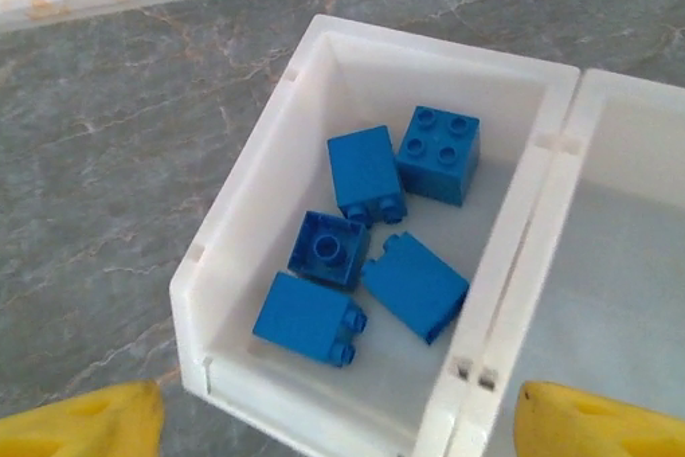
Is the long white plastic tray located at 656,159 closer to the image's right edge than to its left edge?
yes

Cropping away the half of the image without the part of the long white plastic tray located at 656,159, which half would be kept, right or left?
right

